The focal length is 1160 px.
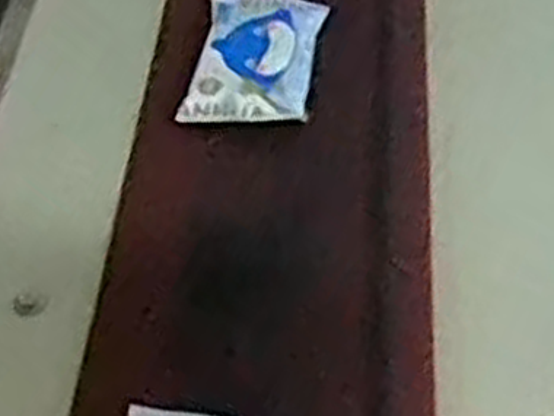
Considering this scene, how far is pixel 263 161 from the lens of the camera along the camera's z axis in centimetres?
79.0

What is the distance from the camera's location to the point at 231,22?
86.0 cm

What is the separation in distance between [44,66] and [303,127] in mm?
183

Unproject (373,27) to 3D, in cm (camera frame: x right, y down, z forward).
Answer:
(7.3, -13.5, 86.1)

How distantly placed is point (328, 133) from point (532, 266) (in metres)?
0.169

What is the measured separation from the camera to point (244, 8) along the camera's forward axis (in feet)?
2.849

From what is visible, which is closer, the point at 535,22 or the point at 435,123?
the point at 435,123

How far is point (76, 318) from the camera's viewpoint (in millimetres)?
725

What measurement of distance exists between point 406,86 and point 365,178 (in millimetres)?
87

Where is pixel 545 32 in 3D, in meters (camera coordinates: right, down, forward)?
(0.211, -0.137, 0.902)

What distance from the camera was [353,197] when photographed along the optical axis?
30.57 inches

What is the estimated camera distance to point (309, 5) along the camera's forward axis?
0.865 m

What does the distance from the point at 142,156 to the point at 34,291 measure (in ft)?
0.390

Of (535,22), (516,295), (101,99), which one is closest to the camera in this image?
(516,295)

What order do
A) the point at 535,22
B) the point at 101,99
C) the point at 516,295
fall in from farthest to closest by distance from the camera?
the point at 535,22
the point at 101,99
the point at 516,295

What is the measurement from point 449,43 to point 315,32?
0.331ft

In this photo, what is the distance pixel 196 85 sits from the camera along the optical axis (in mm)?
815

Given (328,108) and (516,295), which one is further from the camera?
(328,108)

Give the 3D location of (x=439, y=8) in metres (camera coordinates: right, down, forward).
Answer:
(0.126, -0.154, 0.887)

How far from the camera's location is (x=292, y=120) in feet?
2.605

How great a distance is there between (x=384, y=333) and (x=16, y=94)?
0.292 meters

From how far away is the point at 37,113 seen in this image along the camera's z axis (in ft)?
2.563
